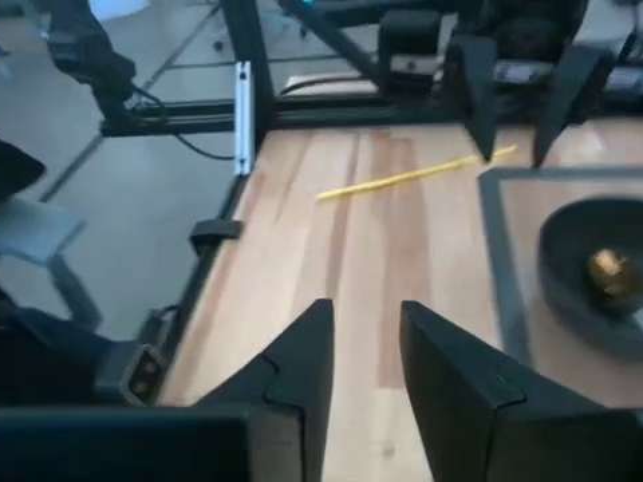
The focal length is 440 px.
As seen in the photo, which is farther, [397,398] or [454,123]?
[454,123]

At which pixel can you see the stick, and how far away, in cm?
[414, 173], 54.5 cm

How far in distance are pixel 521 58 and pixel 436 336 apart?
0.250 meters

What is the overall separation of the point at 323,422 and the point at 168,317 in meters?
0.370

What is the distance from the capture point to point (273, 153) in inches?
24.17

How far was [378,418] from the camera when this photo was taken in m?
0.334

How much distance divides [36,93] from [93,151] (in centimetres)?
100.9

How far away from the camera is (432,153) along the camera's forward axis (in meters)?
0.574

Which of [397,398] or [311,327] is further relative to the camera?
[397,398]

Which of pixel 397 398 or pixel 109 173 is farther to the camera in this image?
pixel 109 173

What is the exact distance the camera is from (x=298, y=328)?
87 millimetres

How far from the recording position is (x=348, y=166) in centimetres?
57.4

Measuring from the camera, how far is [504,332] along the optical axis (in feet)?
1.227

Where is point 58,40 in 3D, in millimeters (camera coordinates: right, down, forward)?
(-355, -270, 590)

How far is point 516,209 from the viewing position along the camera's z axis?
48.2 cm

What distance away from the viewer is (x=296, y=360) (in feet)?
0.235

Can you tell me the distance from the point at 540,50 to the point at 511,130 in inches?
13.93

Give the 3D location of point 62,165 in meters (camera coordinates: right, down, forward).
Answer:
(-1.269, -0.371, 2.144)
